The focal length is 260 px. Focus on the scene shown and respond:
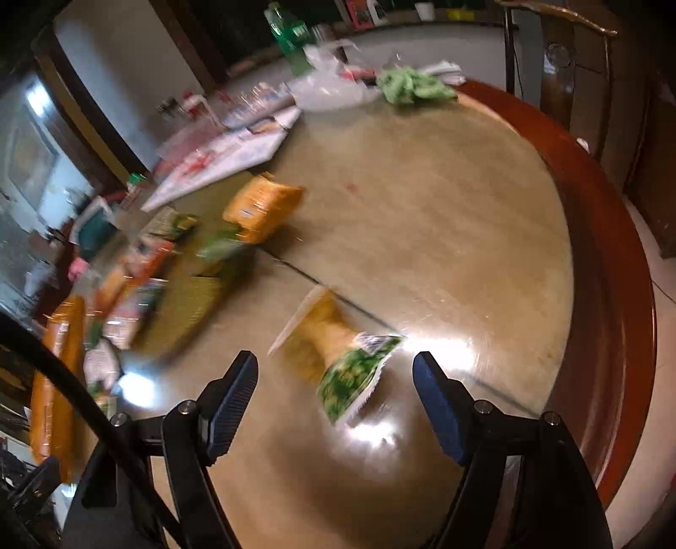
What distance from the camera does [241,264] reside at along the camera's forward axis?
0.23 m

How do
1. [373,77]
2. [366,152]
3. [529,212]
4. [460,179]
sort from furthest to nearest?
[373,77]
[366,152]
[460,179]
[529,212]

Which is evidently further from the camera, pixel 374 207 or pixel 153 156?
pixel 153 156

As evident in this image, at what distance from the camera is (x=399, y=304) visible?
0.16 metres

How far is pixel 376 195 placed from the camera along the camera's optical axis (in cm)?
22.5

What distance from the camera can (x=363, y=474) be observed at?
117 mm

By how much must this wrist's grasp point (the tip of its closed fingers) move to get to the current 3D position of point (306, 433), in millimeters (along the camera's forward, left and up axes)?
(10, 19, -53)

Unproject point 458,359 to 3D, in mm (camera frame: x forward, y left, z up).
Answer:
(134, -71, -42)

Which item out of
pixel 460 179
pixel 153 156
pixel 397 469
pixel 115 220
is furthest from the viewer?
pixel 153 156

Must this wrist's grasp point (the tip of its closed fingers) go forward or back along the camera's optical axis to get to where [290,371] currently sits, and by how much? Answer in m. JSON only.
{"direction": "forward", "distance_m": 0.036}

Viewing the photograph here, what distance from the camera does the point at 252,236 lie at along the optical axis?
0.19 meters

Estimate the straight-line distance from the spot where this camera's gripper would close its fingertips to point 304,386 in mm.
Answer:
44

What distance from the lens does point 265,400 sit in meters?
0.16

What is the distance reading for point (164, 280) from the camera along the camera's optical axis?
9.43 inches

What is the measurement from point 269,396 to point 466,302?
14.2cm

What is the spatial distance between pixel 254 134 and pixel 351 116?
173 millimetres

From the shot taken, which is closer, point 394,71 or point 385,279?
point 385,279

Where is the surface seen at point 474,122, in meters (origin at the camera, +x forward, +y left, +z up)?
(0.244, -0.173, 0.204)

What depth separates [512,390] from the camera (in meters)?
0.11

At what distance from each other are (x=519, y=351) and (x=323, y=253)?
0.16m

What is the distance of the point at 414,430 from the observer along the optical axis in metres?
0.12

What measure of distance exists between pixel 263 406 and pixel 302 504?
71mm

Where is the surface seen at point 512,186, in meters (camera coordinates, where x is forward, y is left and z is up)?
(0.179, -0.156, 0.088)

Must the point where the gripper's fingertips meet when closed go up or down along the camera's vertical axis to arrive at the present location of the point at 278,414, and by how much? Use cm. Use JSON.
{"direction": "down", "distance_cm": 4.7}

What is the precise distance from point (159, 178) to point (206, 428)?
709 mm

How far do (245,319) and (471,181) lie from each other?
0.753 feet

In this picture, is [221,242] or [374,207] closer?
[221,242]
